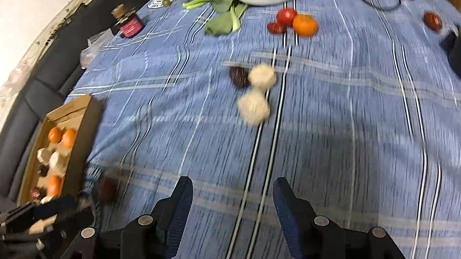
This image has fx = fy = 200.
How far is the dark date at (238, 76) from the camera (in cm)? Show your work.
Real span: about 2.5 cm
Endpoints: (238, 66), (240, 89)
Apparent span = sqrt((240 - 238)^2 + (89 - 66)^2) = 23 px
Depth = focal length * real span / apparent span = 200 * 2.5 / 23 = 21.7 cm
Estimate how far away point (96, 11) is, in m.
0.894
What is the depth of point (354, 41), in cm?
18.7
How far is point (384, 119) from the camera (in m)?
0.149
